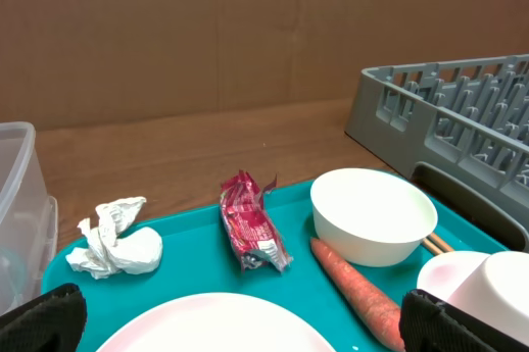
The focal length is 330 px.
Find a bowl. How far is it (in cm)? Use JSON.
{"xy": [376, 215], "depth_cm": 35.4}
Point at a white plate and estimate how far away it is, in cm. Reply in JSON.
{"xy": [226, 330], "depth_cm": 25.0}
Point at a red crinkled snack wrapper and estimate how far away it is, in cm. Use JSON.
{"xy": [257, 245], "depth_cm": 32.4}
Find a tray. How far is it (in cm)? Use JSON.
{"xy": [198, 269], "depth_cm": 31.1}
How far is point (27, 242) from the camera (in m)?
0.27
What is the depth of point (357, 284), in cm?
27.3
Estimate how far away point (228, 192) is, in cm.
36.0
